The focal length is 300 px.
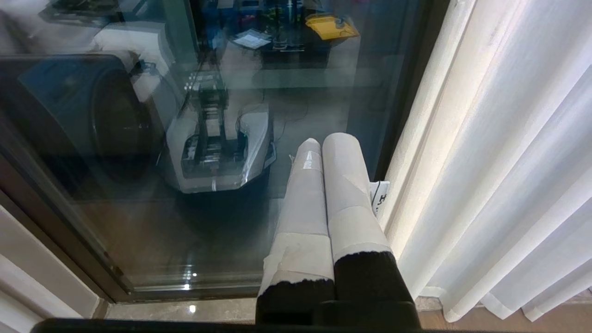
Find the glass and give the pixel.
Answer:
[138, 138]

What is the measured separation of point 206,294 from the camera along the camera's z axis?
1146 mm

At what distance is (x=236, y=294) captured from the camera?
115.5 centimetres

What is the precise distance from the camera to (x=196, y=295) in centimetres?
114.4
